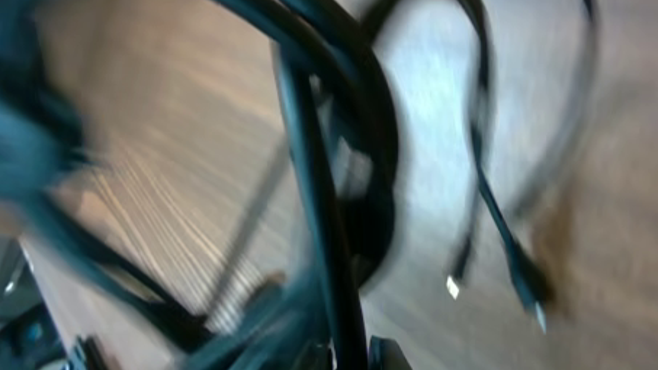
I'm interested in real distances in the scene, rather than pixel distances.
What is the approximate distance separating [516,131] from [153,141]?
18.80 inches

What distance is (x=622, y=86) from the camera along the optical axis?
25.7 cm

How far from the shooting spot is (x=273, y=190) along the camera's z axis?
0.439m

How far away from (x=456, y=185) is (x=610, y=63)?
116mm

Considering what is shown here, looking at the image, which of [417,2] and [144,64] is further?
[144,64]

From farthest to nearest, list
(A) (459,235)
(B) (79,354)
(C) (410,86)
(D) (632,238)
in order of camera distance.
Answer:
(B) (79,354) > (C) (410,86) > (A) (459,235) > (D) (632,238)

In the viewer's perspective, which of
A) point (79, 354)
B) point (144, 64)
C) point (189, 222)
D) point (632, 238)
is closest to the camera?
point (632, 238)

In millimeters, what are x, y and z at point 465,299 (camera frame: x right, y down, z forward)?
(86, 72, 292)

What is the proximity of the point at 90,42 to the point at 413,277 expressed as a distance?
779 millimetres

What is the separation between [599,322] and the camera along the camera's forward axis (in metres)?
0.239

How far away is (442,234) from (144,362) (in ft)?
1.256

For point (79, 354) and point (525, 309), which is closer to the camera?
point (525, 309)

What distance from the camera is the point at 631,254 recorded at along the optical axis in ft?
0.775

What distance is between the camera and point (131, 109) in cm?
68.9

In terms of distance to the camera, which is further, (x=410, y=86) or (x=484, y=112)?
(x=410, y=86)

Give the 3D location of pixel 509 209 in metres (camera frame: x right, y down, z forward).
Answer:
(0.112, 0.015, 0.285)

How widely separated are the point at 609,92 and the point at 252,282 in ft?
1.050

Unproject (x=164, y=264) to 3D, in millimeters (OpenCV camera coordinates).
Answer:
(-183, 90, 537)

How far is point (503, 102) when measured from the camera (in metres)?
0.304

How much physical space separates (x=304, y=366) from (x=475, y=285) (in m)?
0.235

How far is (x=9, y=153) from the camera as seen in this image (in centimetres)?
11.5

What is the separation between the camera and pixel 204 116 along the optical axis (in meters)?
0.549

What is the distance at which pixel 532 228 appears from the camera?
27.3 cm
